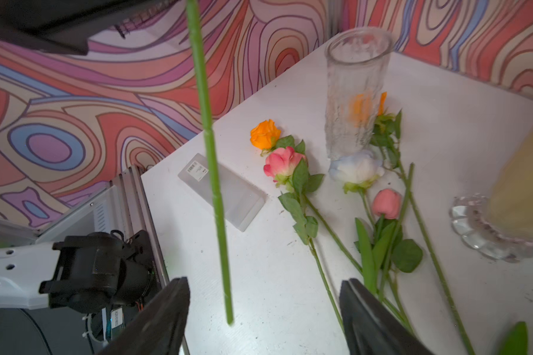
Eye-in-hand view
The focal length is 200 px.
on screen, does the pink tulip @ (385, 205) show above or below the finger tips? In the shot, the pink tulip @ (385, 205) is above the finger tips.
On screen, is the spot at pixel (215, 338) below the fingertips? Yes.
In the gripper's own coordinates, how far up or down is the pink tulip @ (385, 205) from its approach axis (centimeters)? The gripper should go 8.6 centimeters down.
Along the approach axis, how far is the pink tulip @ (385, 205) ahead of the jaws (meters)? It's 0.197 meters.
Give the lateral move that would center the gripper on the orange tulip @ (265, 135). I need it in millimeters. Around 11 millimeters to the left.
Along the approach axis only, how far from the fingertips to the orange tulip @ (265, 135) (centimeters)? Still 35.5 centimeters.
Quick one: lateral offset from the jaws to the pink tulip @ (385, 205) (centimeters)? Should be 18.0 centimeters to the right.
